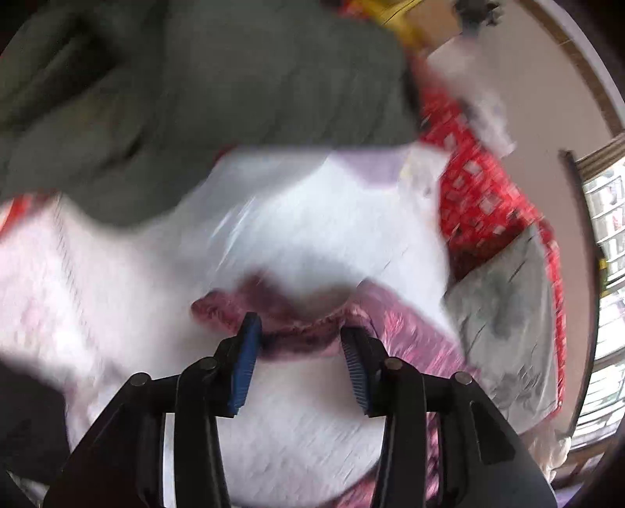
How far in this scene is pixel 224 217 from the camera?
0.707ft

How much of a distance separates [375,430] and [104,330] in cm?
28.7

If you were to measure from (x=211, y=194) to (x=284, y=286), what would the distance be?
114mm

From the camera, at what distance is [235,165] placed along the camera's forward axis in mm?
238

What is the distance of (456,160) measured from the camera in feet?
1.440

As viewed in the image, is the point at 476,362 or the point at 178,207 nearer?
the point at 178,207

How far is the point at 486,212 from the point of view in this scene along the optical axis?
1.415 ft

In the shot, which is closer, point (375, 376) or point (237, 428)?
point (375, 376)

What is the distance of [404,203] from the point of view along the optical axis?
434mm

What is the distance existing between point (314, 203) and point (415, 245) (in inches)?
9.15

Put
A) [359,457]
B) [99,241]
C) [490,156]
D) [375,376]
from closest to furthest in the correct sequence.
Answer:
[375,376] < [99,241] < [359,457] < [490,156]

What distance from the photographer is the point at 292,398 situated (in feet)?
0.613

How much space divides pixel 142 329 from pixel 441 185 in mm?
594

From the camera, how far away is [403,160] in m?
0.461

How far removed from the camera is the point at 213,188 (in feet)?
0.711

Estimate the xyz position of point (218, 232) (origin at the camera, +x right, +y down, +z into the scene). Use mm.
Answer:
(-76, -21, 208)

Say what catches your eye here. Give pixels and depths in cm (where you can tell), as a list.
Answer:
- red patterned blanket (488, 188): 41.9 cm
- dark green quilted jacket (203, 94)

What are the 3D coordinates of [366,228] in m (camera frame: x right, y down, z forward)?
(0.094, -0.041, 0.339)
